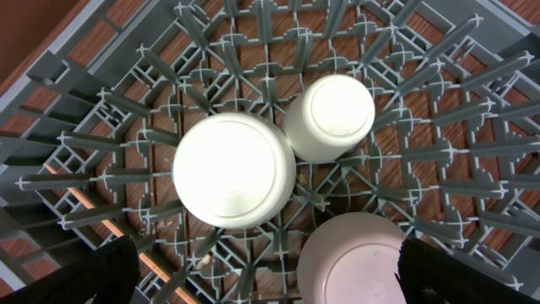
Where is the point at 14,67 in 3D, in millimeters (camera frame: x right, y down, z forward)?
(-332, -108, 356)

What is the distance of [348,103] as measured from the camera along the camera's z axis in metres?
0.212

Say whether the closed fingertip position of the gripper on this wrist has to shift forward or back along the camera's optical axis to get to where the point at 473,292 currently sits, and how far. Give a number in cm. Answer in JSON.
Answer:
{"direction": "back", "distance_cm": 3.3}

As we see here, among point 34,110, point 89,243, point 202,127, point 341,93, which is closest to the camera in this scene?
point 341,93

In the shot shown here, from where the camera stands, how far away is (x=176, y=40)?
34.3cm

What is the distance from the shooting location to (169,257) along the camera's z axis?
0.320 metres

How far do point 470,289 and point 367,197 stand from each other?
25.5 centimetres

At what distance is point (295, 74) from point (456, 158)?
211 millimetres

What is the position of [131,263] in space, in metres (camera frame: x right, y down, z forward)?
(-0.046, 0.038, 0.091)

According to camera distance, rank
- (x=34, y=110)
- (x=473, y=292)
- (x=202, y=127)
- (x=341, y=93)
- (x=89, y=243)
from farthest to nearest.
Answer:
(x=89, y=243) → (x=34, y=110) → (x=202, y=127) → (x=341, y=93) → (x=473, y=292)

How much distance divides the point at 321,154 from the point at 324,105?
5.4 cm

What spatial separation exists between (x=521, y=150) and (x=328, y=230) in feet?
0.613

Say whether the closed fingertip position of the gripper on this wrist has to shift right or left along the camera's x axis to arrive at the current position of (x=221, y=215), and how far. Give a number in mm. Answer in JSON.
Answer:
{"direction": "left", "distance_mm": 38}

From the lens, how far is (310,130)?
216 mm

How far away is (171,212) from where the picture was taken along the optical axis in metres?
0.273

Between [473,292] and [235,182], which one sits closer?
[473,292]

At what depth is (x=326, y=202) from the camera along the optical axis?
30.4cm

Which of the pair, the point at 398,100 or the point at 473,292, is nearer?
the point at 473,292

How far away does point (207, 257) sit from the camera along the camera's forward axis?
31.1 cm

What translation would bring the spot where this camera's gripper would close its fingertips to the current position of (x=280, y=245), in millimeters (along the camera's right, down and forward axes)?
(15, 68, 202)

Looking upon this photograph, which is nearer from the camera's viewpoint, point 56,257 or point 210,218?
point 210,218

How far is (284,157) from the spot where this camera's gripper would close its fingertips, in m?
0.149

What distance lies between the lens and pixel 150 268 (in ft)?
0.966

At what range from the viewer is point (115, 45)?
28.6cm

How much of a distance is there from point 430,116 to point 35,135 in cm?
44.2

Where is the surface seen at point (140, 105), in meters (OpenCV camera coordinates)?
(-0.144, -0.050, 0.308)

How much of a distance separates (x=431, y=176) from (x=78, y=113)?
1.374 ft
